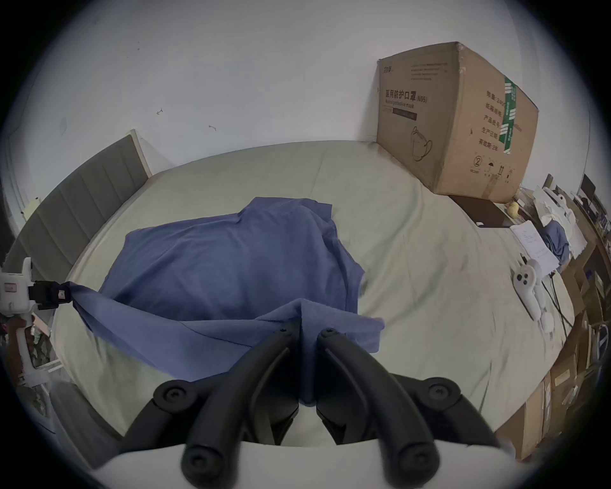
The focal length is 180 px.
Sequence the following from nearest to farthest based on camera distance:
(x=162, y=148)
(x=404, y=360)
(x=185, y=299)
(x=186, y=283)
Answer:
(x=404, y=360) < (x=185, y=299) < (x=186, y=283) < (x=162, y=148)

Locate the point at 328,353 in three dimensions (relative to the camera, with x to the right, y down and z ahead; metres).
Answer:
(0.010, 0.049, 0.071)

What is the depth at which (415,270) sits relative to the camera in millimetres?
274

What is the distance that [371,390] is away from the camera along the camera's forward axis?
4.5 centimetres

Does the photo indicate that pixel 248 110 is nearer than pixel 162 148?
Yes

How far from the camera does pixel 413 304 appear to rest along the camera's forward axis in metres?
0.23

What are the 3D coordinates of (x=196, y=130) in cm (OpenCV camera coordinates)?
(-62.7, -66.4, 78.7)

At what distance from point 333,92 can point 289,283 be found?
3.150 feet

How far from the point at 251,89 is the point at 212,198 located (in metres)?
0.68

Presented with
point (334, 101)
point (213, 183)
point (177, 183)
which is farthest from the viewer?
point (334, 101)

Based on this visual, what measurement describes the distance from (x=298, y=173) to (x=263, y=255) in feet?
1.17

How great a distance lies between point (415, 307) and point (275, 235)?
10.37 inches

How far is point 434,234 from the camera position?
0.33m

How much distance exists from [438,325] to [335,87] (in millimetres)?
1040

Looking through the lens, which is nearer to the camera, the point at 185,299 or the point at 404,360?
the point at 404,360

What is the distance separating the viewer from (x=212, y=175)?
0.64m

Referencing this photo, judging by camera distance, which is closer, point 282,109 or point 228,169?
point 228,169

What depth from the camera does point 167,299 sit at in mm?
255

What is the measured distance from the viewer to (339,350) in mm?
70

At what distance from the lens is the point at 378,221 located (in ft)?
1.20

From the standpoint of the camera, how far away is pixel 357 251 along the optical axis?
12.30 inches

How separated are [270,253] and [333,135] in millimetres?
872

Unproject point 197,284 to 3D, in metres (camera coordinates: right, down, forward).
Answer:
(-0.189, 0.068, 0.276)
